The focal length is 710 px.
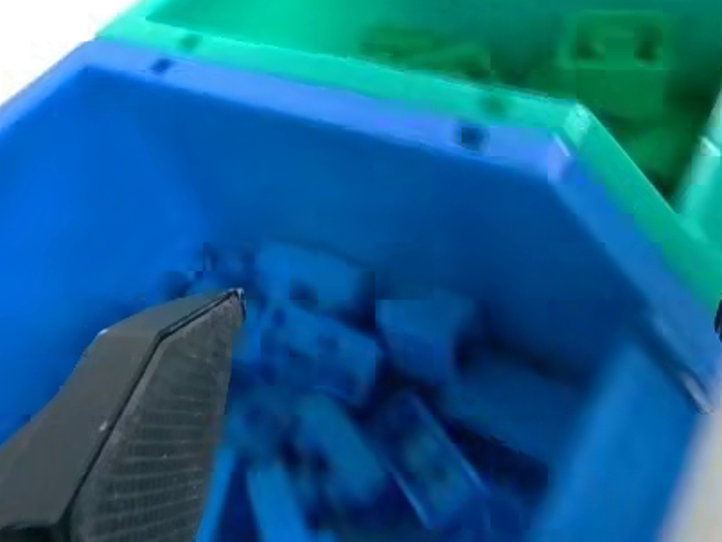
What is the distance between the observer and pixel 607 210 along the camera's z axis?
0.138 m

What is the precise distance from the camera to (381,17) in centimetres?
27.7

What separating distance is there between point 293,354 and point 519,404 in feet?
0.203

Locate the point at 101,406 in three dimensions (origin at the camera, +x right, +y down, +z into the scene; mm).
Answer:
(-24, 13, 69)

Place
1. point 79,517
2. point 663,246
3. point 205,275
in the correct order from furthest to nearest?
point 205,275 > point 663,246 > point 79,517

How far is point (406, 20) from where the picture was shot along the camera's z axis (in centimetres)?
27.7

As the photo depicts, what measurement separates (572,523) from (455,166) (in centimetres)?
7.3

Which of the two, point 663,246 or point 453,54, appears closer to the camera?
point 663,246

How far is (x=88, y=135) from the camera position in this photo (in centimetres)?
20.8

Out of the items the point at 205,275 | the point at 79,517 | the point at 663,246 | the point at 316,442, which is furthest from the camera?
the point at 205,275

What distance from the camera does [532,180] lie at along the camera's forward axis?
0.135 m

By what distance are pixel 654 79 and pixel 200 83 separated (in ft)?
0.450

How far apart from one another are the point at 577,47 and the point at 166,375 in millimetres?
197

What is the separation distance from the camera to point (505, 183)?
14.0cm

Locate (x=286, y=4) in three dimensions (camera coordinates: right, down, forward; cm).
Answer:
(-2.6, -9.5, 25.6)

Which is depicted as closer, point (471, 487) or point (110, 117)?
point (471, 487)

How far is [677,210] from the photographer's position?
0.157m

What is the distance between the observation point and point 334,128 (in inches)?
6.34

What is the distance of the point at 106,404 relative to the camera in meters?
0.069

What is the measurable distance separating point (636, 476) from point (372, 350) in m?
0.077

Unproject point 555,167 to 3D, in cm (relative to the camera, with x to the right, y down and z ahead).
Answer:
(3.7, -2.0, 13.3)

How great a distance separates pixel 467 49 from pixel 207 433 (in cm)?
21.1
